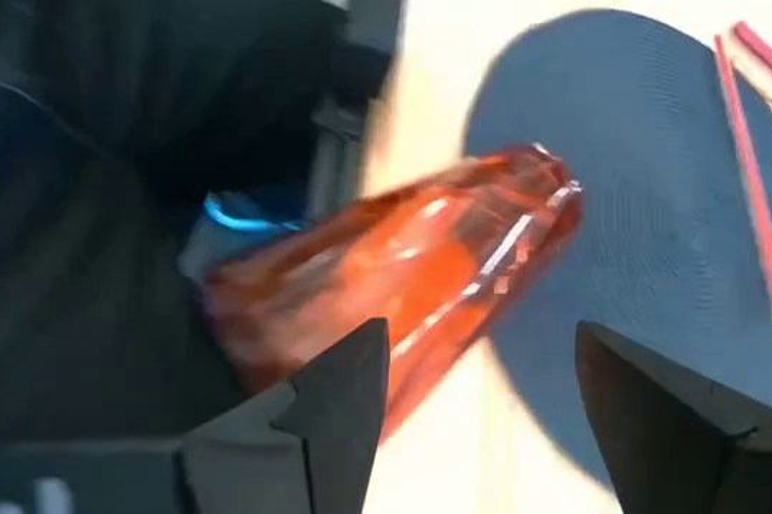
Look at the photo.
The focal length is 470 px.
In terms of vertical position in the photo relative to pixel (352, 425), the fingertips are further up.
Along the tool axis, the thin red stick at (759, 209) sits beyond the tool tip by 26.6 centimetres.
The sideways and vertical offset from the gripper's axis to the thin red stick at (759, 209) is 24.3 centimetres right and 4.1 centimetres down.
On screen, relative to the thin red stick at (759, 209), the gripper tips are lower.
